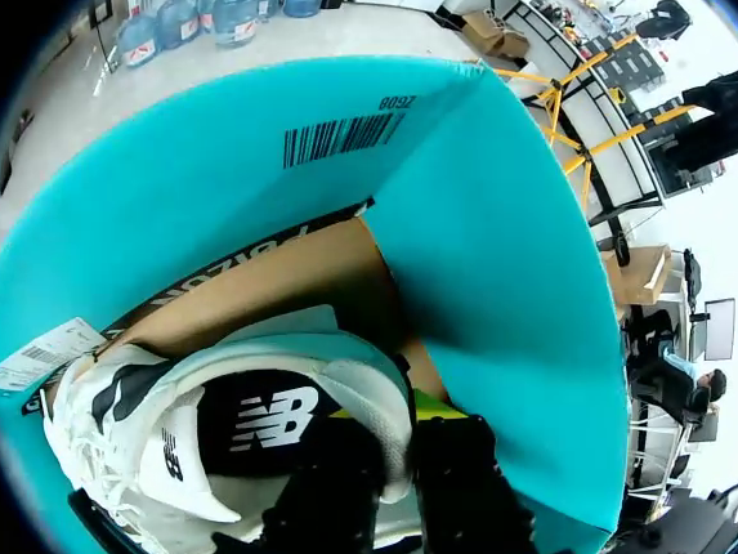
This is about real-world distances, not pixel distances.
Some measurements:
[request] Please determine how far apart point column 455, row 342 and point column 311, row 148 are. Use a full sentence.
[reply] The distance of point column 455, row 342 from point column 311, row 148 is about 133 mm.
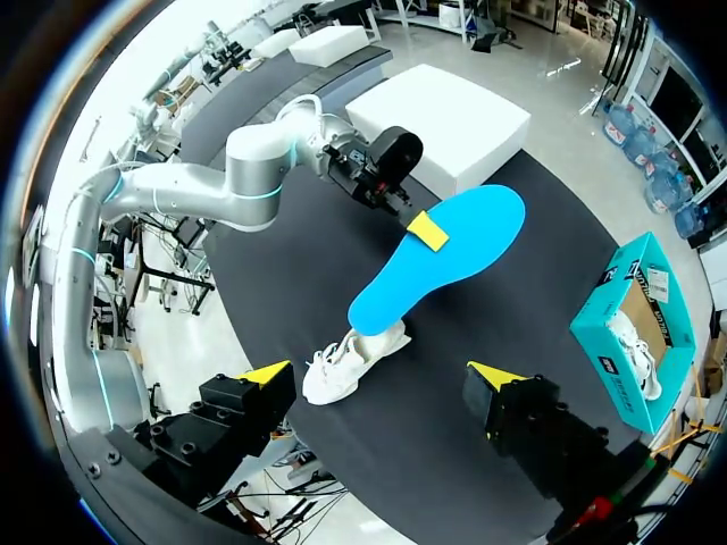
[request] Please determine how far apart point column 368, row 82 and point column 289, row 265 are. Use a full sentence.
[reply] The distance of point column 368, row 82 from point column 289, row 265 is about 1010 mm.
